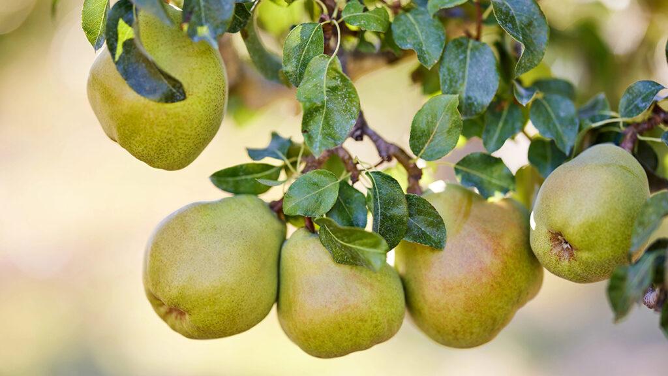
How much length does the leaf at [327, 104] have?
47 mm or so.
the leaf at [327, 104], width
Best guess: 29 mm.
More than 34 mm wide: is that true of the green pear at [470, 269]? Yes or no?
Yes
